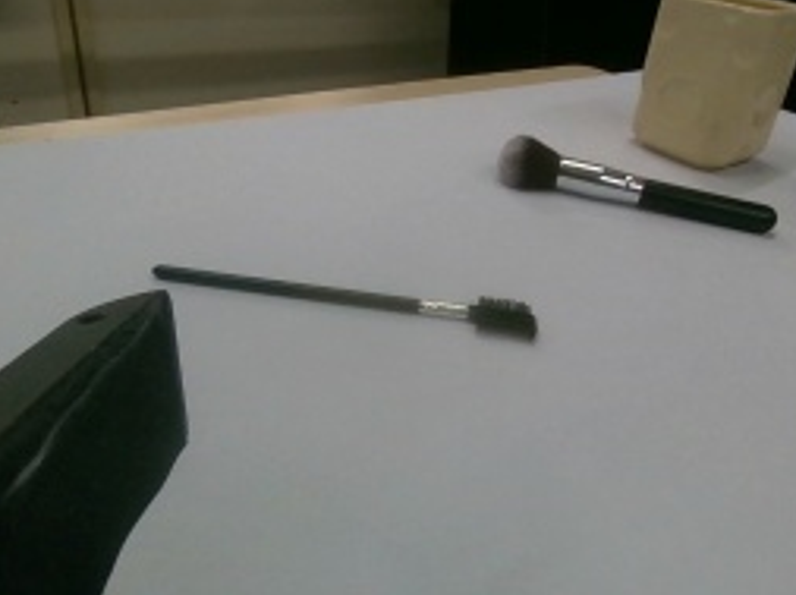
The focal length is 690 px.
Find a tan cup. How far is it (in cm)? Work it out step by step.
Location: (728, 33)
Endpoints: (645, 60), (786, 95)
Apparent size = √((786 - 645)² + (95 - 60)²) = 145 px
Actual size ≈ 10.0 cm
Depth = focal length × actual size / apparent size = 690 × 10.0 / 145 = 47.6 cm
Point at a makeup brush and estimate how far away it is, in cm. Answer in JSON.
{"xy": [533, 168], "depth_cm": 41.0}
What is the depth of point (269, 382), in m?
0.24
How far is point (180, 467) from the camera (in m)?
0.21
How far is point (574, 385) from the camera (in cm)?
26.1
